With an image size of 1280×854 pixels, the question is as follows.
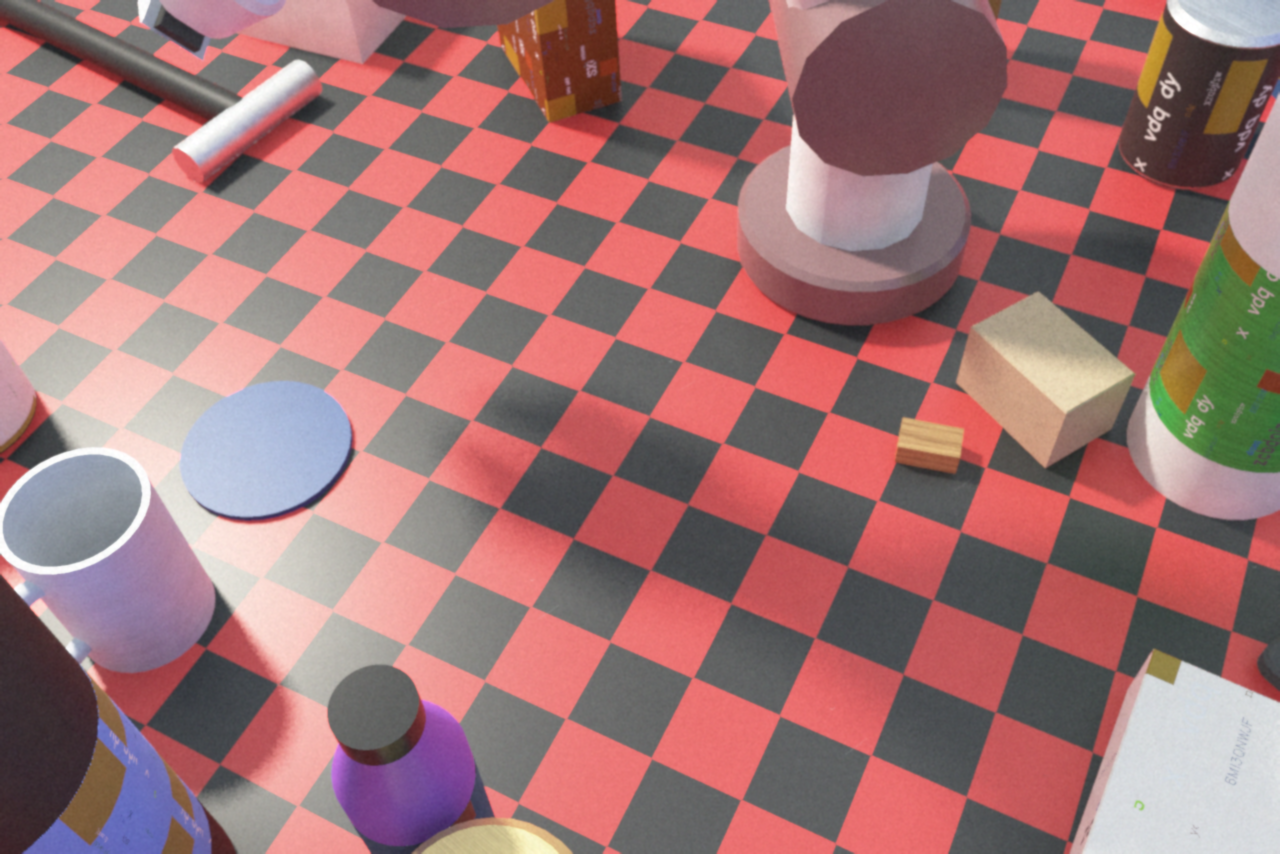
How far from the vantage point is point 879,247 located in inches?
26.84

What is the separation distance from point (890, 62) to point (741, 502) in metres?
0.227

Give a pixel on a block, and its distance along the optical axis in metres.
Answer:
(929,445), 0.623 metres

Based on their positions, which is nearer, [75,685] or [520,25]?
[75,685]

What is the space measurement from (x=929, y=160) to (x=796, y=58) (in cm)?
9.1

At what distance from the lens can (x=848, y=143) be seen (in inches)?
23.64

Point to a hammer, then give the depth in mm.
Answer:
(177, 86), 821 mm

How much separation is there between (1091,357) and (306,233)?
18.54 inches

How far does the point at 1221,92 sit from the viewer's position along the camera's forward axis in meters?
0.694

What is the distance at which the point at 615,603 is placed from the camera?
0.588 metres

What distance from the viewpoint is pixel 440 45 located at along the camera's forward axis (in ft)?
2.880

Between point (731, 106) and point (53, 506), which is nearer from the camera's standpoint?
point (53, 506)

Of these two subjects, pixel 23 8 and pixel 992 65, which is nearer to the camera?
pixel 992 65

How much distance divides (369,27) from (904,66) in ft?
1.473

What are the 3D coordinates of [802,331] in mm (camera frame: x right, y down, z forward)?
(93, -55, 693)

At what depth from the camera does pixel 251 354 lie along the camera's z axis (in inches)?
27.46

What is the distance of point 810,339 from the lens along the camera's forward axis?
0.689 metres

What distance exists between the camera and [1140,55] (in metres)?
0.841

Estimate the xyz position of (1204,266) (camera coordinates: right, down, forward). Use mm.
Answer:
(254, -72, 542)
